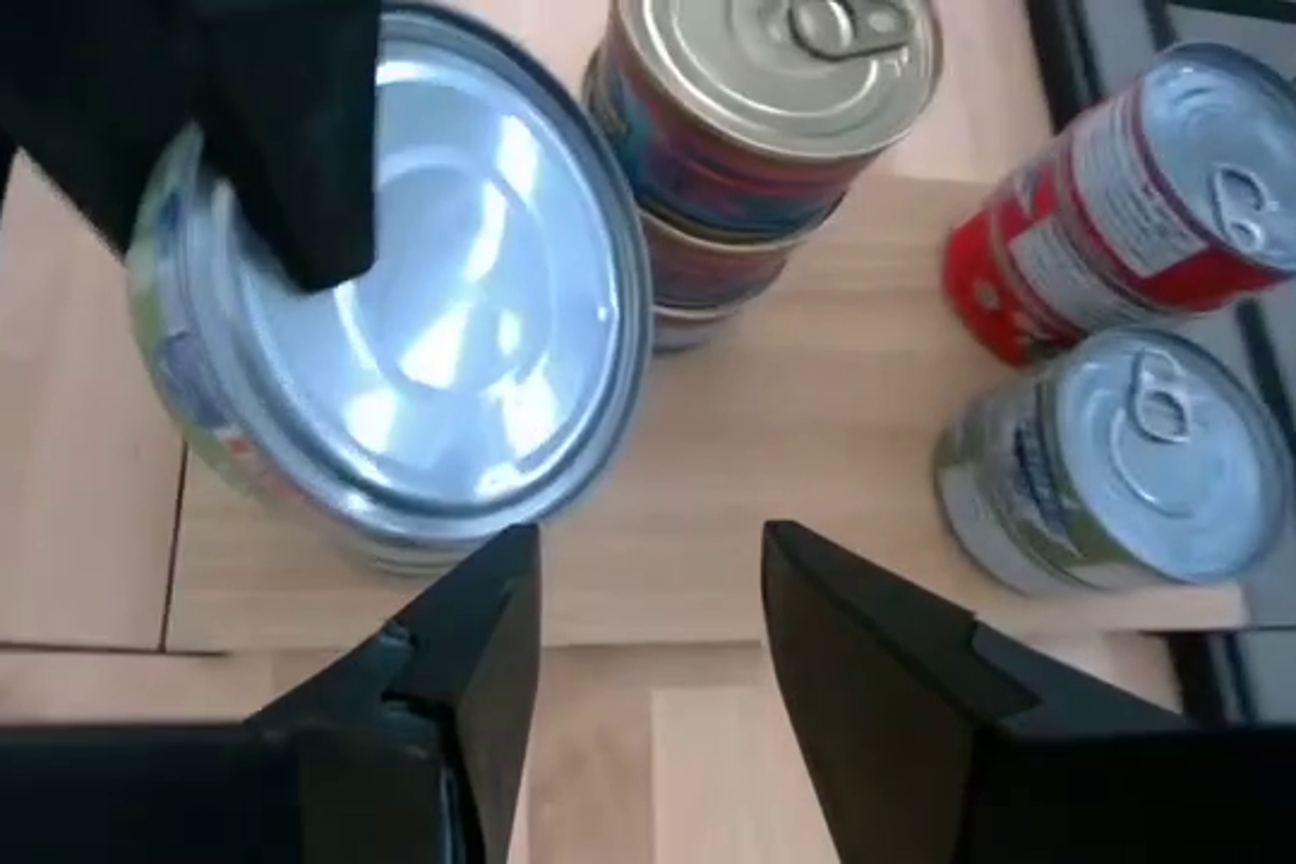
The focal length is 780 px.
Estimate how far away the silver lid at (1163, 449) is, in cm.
23.8
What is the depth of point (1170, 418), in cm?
25.7
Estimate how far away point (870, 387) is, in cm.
31.1
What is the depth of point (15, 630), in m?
0.27
